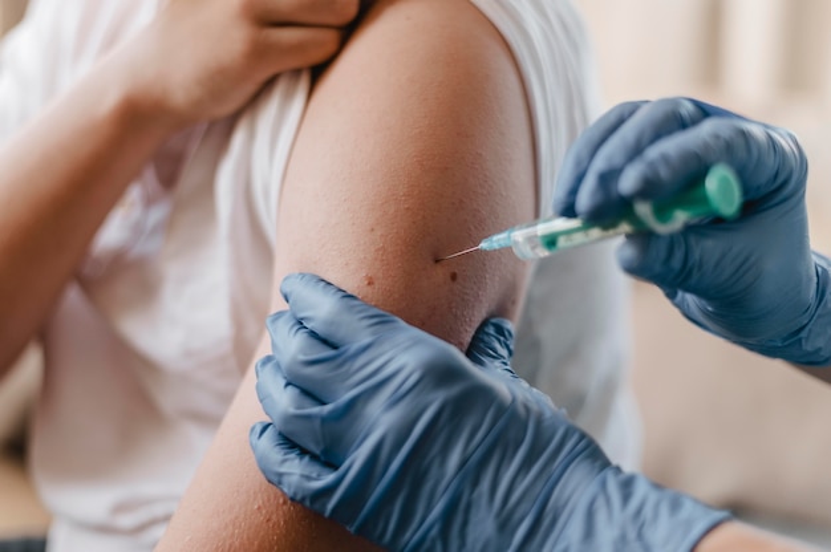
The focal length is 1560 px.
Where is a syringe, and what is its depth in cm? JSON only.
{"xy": [631, 222], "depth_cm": 61.9}
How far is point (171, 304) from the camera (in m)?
0.81
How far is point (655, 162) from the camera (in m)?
0.61
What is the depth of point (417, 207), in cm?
66.9
